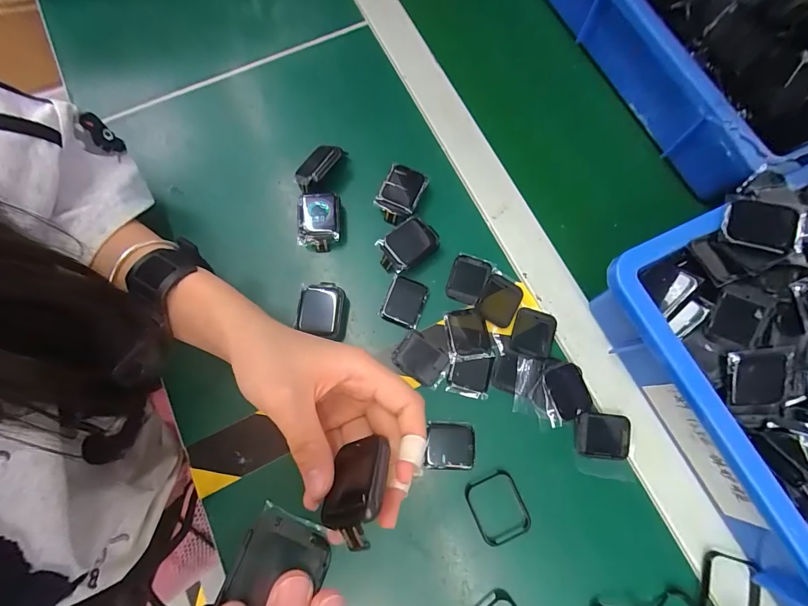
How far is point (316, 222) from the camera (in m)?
0.314
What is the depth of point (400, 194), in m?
0.320
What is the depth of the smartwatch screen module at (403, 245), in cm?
31.9
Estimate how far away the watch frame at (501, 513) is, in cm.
27.7
